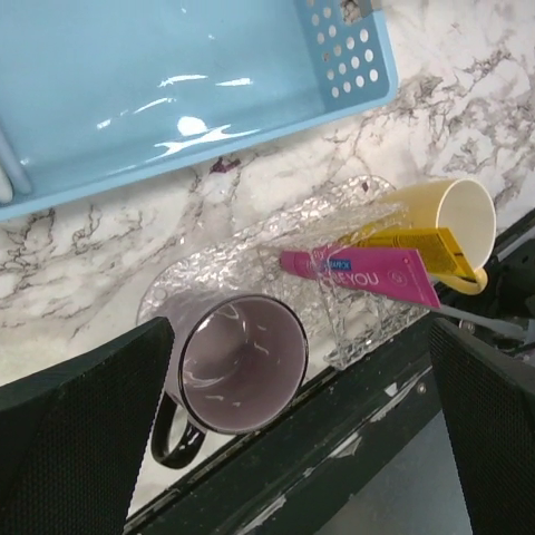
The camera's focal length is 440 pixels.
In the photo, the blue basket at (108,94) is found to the left of the gripper.
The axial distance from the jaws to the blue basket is 8.0 inches.
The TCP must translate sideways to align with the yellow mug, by 5.2 inches to the right.
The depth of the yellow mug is 15.6 inches.
